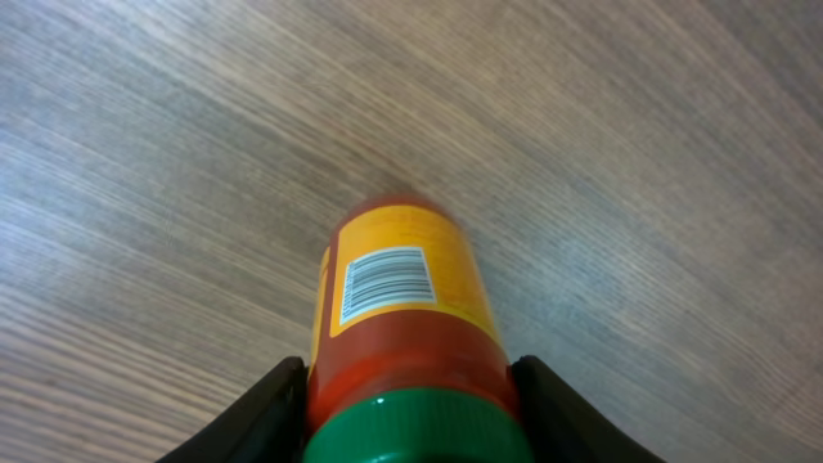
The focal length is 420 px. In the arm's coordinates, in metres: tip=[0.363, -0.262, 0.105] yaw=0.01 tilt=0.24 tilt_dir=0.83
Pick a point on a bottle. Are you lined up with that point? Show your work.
Bottle: at (413, 403)
Where the gripper would land: (372, 235)
Offset right in the image ≈ -0.003 m
Offset up in the image ≈ 0.014 m (measured parallel to the ground, though from here the point appears below the landing spot)
Image right, in the arm's axes = (cos(yaw), sin(yaw)) = (cos(0.01), sin(0.01)) = (1.000, 0.010)
Image up, in the arm's axes = (-sin(yaw), cos(yaw)) = (-0.010, 1.000)
Move = offset right · image right + offset up · image up = -0.003 · (1.000, 0.010) + 0.014 · (-0.010, 1.000) = (-0.003, 0.014) m
Goal = tip + move = (0.363, -0.262) + (-0.003, 0.014) = (0.360, -0.248) m
Distance to move = √((-0.003)² + 0.014²) = 0.014 m
Lined up (within 0.02 m)? 0.014 < 0.02, so yes
